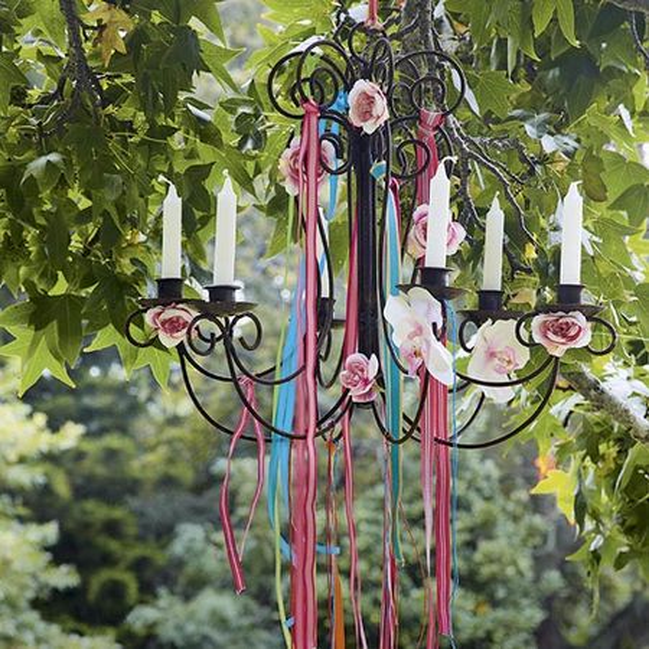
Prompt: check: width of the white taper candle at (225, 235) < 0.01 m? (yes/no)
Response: No

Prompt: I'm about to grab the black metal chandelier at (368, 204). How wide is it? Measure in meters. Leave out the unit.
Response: 0.54

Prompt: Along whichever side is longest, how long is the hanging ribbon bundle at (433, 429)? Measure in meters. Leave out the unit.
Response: 0.65

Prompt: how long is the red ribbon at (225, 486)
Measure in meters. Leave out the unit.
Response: 0.25

